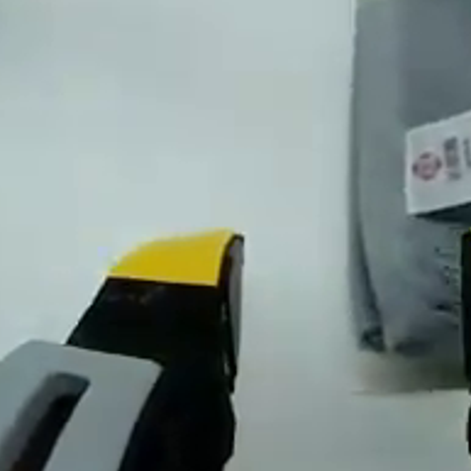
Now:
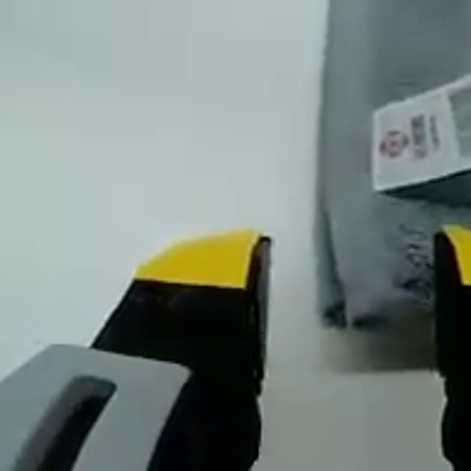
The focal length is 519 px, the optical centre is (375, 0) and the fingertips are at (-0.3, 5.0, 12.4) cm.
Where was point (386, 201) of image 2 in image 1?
[420, 224]
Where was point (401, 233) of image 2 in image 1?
[436, 255]
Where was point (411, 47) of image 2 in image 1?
[438, 65]
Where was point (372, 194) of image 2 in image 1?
[406, 217]
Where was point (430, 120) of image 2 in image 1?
[464, 143]
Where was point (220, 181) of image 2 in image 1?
[246, 198]
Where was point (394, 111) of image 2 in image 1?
[426, 132]
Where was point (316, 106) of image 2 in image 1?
[346, 127]
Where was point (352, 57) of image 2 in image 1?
[382, 76]
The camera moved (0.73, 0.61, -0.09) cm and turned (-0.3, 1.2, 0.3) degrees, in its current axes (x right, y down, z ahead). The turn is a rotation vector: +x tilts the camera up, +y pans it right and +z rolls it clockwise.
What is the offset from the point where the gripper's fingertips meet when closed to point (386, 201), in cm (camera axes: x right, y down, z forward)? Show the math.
Same point in image 1: (420, 224)
Lens distortion: too large to triangulate
Estimated depth: about 15.0 cm
Right of the camera: about 0.3 cm
Down from the camera: about 6.1 cm
Offset = (right, down, depth) - fingertips = (0.3, 6.1, 15.0) - (-0.3, 5.0, 12.4) = (0.6, 1.1, 2.6) cm
Would the fingertips close on that exact spot? no
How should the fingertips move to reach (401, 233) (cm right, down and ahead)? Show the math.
Same point in image 1: (436, 255)
Lens distortion: too large to triangulate
Estimated depth: about 14.0 cm
Right of the camera: about 0.8 cm
Down from the camera: about 6.7 cm
Offset = (right, down, depth) - fingertips = (0.8, 6.7, 14.0) - (-0.3, 5.0, 12.4) = (1.1, 1.7, 1.6) cm
Would the fingertips close on that exact spot? no
